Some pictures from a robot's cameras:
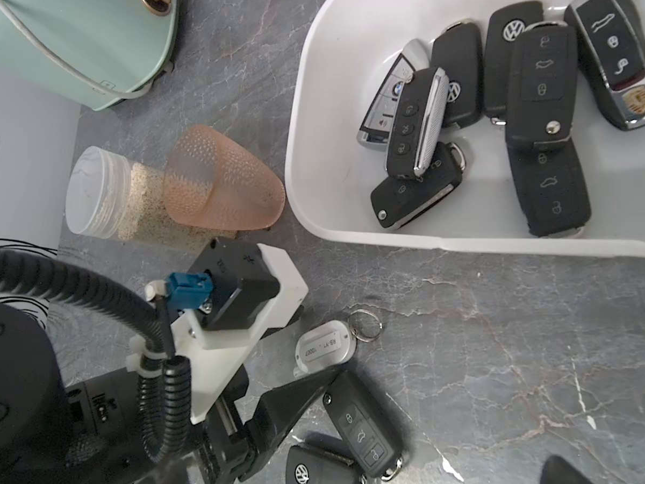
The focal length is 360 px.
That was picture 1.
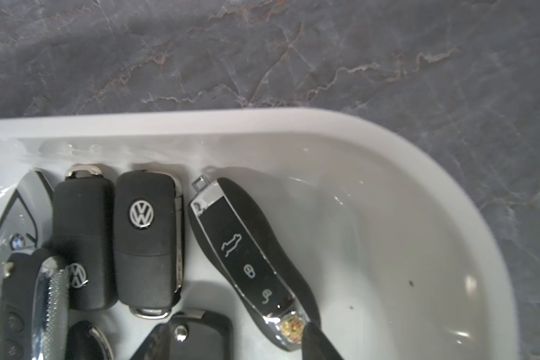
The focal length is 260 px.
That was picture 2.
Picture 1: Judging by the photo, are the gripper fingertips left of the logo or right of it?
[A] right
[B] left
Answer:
B
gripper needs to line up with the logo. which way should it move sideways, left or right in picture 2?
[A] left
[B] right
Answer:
A
